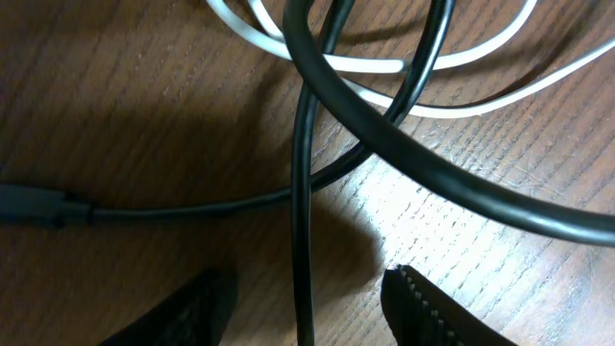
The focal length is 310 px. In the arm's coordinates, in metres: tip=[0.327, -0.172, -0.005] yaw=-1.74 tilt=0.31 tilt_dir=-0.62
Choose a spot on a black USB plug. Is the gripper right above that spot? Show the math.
Black USB plug: pixel (33, 206)
Where the gripper would land: (306, 283)
Offset right in the picture ≈ -0.070 m
Offset up in the picture ≈ 0.027 m
Picture right, in the arm's axes = (cos(yaw), sin(yaw)) = (cos(-1.74), sin(-1.74)) = (-0.168, -0.986)
Picture up, in the arm's axes = (-sin(yaw), cos(yaw)) = (0.986, -0.168)
Move = offset right · picture right + offset up · picture up = -0.070 · (-0.168, -0.986) + 0.027 · (0.986, -0.168) = (0.038, 0.064) m
New position = tip + move = (0.327, -0.172) + (0.038, 0.064) = (0.365, -0.108) m
Distance to move = √(0.038² + 0.064²) = 0.074 m
Lined up (within 0.02 m)? 0.074 ≥ 0.02, so no
